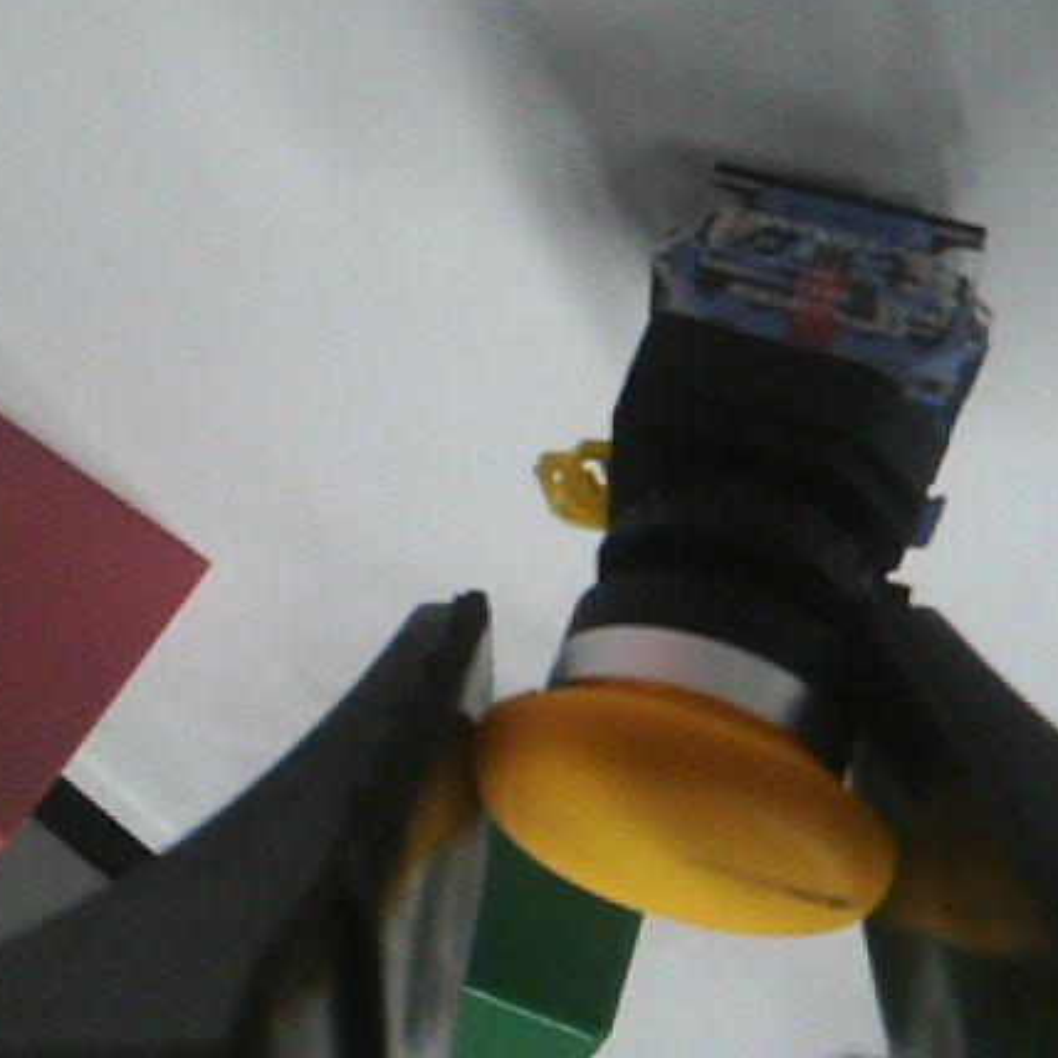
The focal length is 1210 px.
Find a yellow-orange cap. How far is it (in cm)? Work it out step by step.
Location: (666, 799)
Opposite edges: (478, 748), (894, 866)
Size in pixels = sqrt((894 - 478)**2 + (866 - 748)**2) = 432 px
True size ~ 3.6 cm
Depth = focal length * true size / size in pixels = 1210 * 3.6 / 432 = 10.1 cm
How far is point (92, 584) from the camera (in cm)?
21.3
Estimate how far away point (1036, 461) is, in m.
0.166
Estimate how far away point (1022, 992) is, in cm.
7.6
